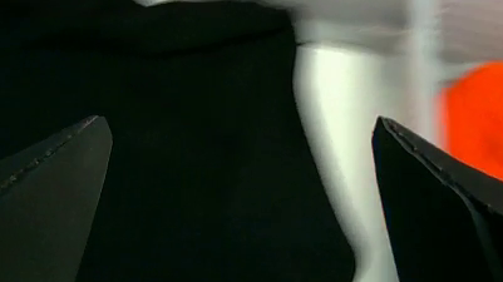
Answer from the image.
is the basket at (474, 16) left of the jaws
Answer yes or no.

no

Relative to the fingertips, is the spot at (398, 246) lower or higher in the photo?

lower

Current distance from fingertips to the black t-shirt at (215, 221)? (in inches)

9.1 inches

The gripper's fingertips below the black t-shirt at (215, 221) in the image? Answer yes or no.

no

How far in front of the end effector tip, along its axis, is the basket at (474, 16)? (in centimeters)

21.1 centimeters

